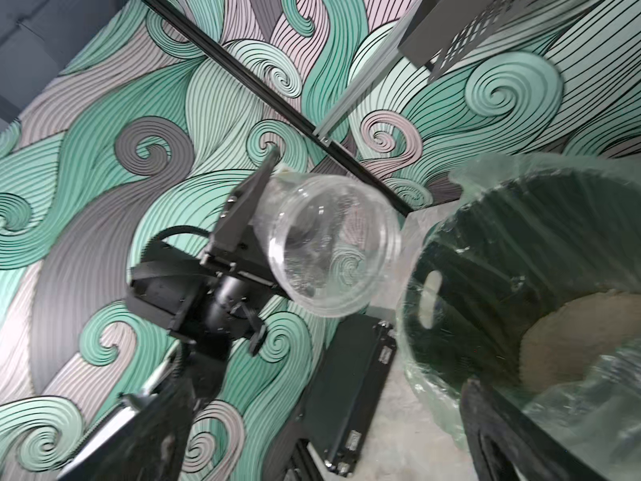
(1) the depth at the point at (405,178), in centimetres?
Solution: The point at (405,178) sits 79.3 cm from the camera.
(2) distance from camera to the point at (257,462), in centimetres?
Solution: The point at (257,462) is at a depth of 72.7 cm.
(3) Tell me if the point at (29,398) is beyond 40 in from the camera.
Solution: no
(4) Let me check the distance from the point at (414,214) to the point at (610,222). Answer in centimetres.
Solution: The 3D distance between the point at (414,214) and the point at (610,222) comes to 62.0 cm.
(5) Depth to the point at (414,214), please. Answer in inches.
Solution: From the viewpoint of this photo, the point at (414,214) is 33.2 in away.
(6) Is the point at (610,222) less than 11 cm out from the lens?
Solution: no
